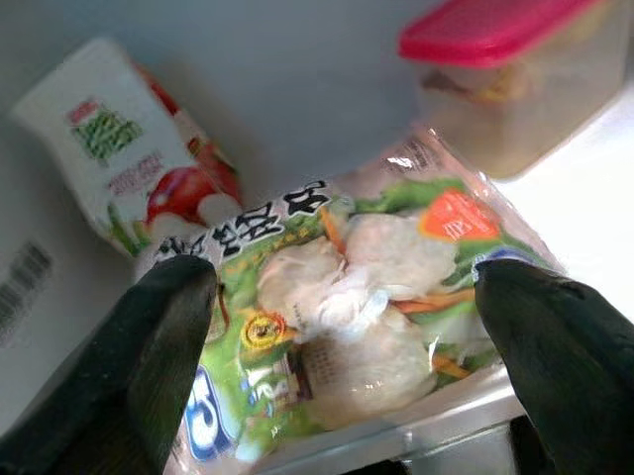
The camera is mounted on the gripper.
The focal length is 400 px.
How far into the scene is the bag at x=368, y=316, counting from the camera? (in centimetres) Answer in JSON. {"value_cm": 13.2}
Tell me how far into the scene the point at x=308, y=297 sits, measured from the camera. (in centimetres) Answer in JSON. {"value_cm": 15.2}
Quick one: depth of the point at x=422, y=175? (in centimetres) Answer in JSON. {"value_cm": 18.2}
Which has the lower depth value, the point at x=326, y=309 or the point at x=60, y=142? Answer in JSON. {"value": "point at x=326, y=309"}
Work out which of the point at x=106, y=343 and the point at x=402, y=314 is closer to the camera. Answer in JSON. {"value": "point at x=106, y=343"}
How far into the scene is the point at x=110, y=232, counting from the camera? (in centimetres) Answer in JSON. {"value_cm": 22.8}
